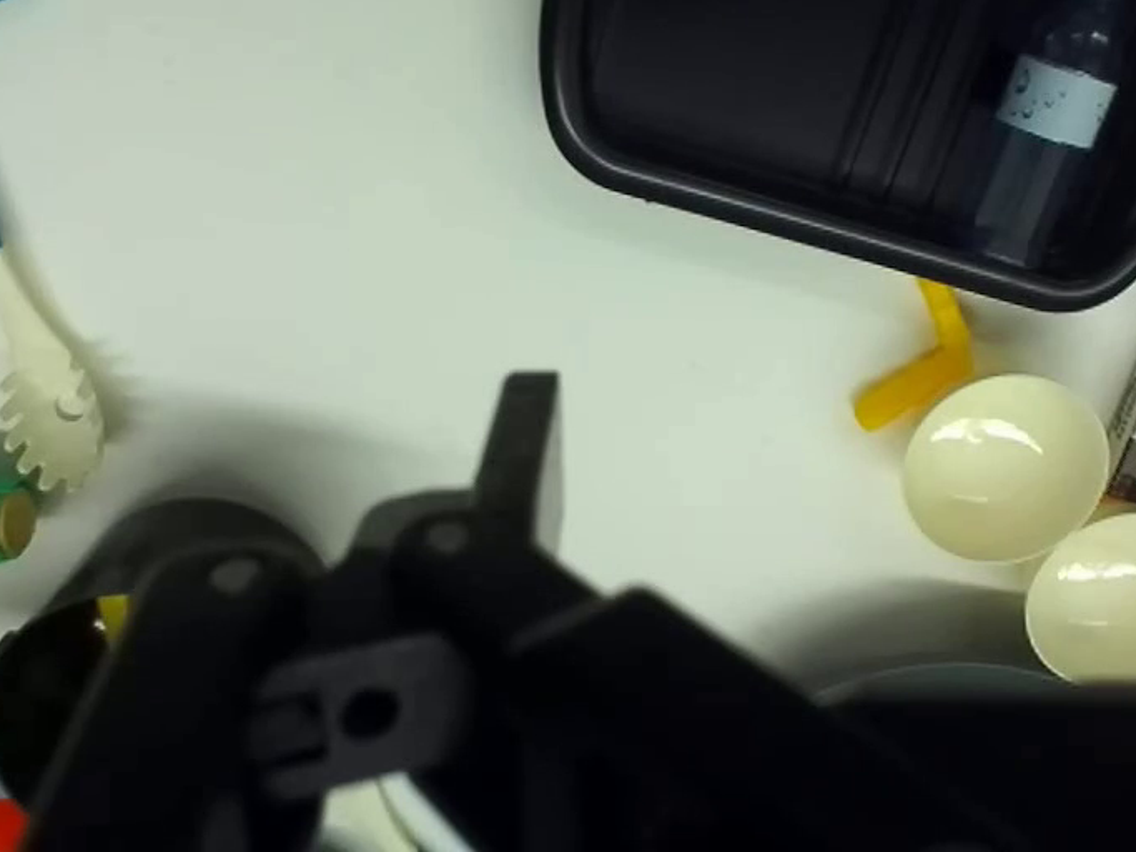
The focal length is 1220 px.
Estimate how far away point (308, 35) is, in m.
0.449
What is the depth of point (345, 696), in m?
0.113
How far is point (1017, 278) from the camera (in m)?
0.461
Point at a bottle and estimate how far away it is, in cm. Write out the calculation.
Position in the image: (1066, 75)
Endpoints: (1006, 86), (1101, 122)
Size in the image = √((1101 - 1006)² + (122 - 86)²) = 102 px
Actual size ≈ 3.5 cm
Distance = focal length × actual size / size in the image = 1220 × 3.5 / 102 = 41.9 cm
